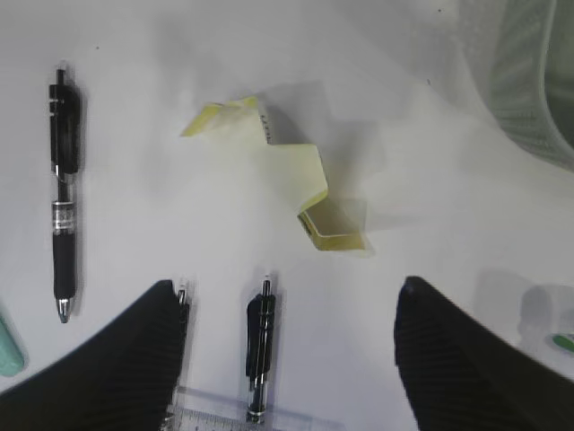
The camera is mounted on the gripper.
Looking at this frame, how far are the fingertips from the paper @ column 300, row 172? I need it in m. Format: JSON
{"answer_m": 0.131}
